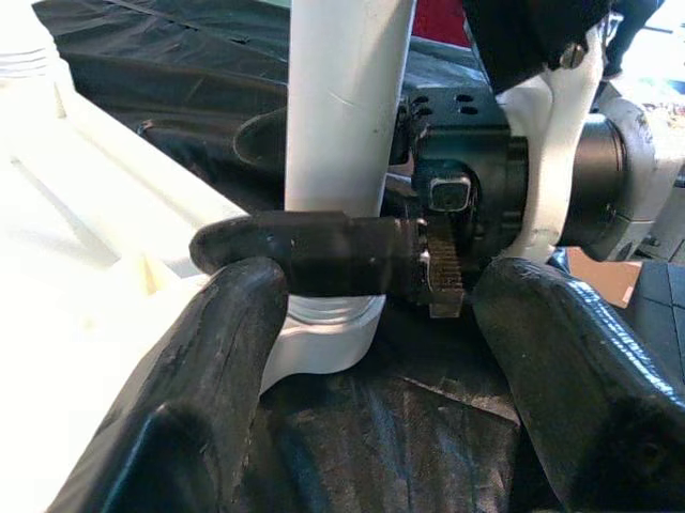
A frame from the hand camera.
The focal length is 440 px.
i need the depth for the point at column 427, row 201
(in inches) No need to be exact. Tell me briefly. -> 5 inches, roughly.
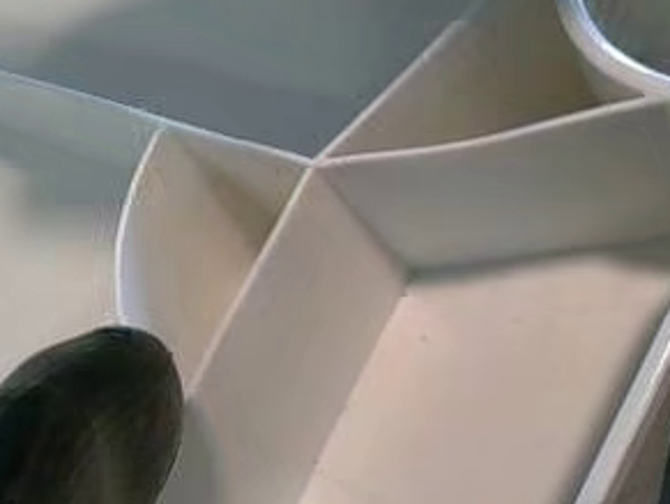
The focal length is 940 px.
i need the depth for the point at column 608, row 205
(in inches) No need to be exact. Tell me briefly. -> 4 inches, roughly.
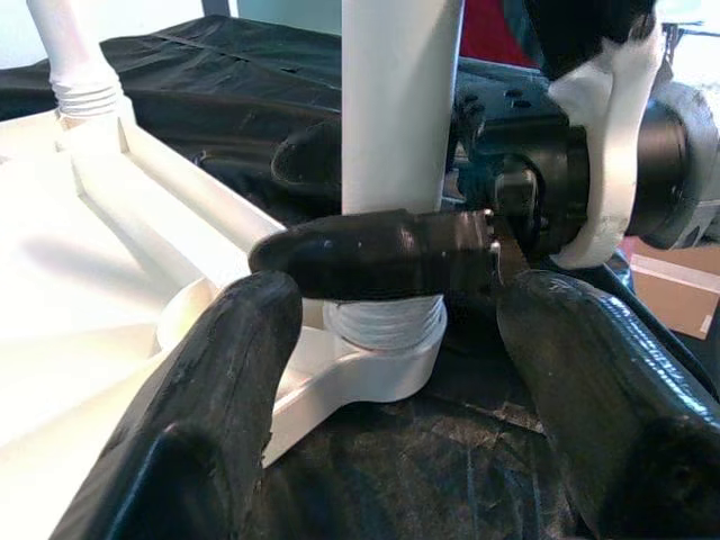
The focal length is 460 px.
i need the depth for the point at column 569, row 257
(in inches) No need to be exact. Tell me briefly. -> 5 inches, roughly.
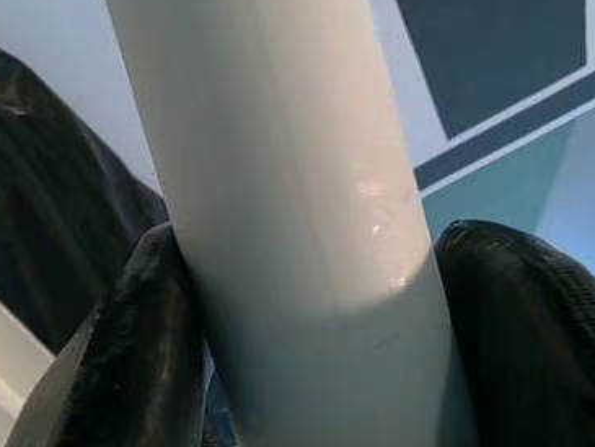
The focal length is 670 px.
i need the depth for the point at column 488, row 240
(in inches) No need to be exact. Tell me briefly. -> 3 inches, roughly.
